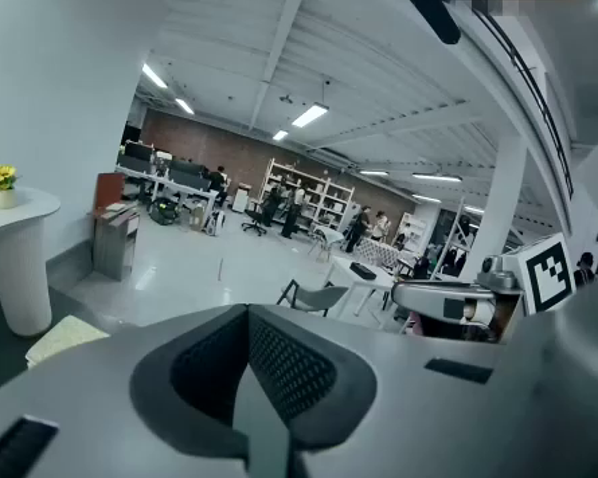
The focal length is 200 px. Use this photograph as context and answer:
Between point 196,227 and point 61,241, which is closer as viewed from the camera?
point 61,241

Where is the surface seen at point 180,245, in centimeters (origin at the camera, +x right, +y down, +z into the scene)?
(-180.2, 14.0, 280.7)

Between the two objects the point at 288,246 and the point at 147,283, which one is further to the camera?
the point at 288,246

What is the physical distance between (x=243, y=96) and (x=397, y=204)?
4.811m

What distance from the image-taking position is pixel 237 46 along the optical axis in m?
1.704

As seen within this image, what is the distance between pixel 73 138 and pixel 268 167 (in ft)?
14.313

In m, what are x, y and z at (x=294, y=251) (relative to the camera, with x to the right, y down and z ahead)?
(-0.087, 0.289, 4.647)

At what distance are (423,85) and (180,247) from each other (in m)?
3.767

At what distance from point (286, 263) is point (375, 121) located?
2.947m

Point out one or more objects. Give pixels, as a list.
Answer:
- small yellow flower pot (0,181)
- stool cushion (67,340)

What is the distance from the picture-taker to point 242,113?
4.153 meters

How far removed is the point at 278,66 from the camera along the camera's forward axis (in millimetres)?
2055

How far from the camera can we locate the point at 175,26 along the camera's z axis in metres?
1.276

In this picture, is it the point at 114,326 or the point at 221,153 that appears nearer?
the point at 114,326

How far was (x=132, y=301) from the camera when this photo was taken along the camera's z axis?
4.749 feet

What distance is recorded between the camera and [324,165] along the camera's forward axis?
5.242 metres

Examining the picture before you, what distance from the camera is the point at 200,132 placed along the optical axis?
167.04 inches

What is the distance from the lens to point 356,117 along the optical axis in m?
3.144
